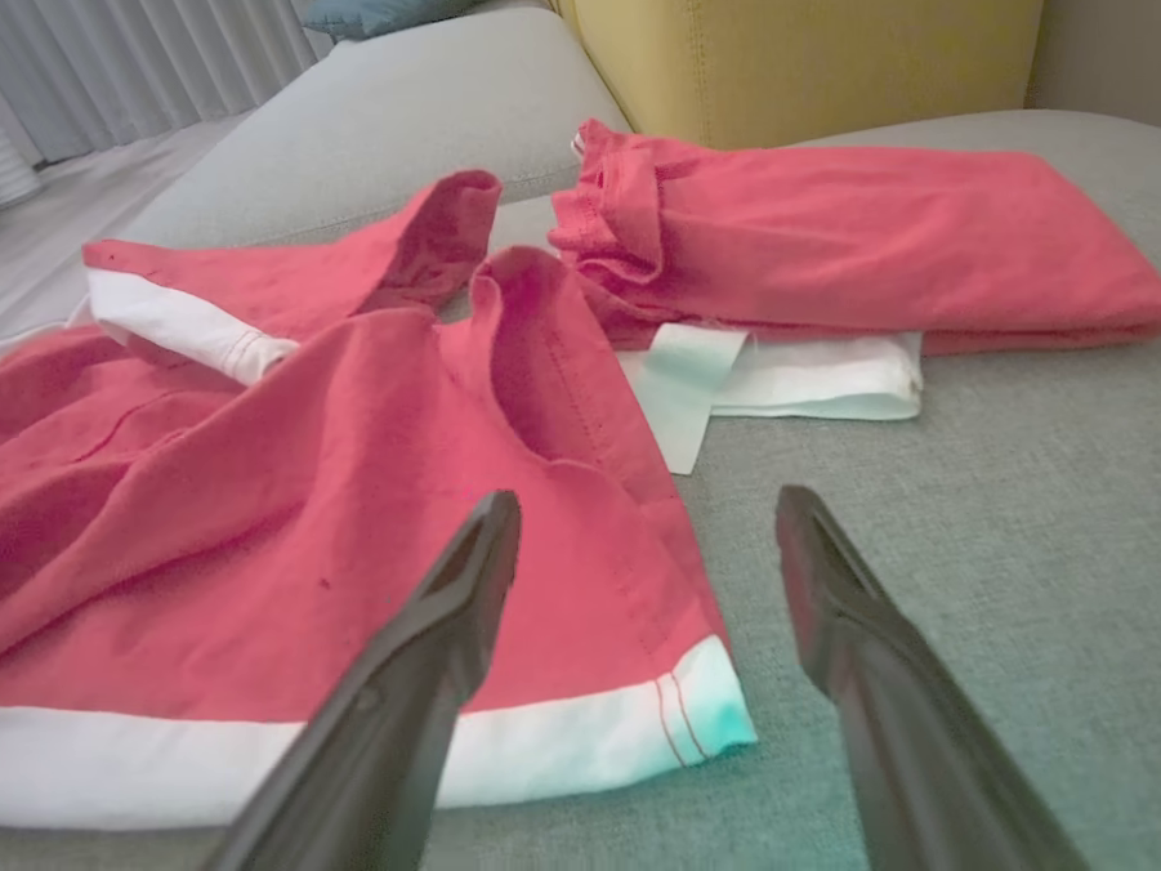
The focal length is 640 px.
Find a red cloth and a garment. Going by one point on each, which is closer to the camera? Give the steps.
Red cloth: at (800, 241), depth ≈ 19.8 cm
Garment: at (130, 534), depth ≈ 17.3 cm
Compare the depths: 17.3 < 19.8
Closer: garment
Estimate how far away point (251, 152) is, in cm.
69.9
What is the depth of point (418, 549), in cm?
17.6
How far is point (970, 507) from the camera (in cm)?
16.6
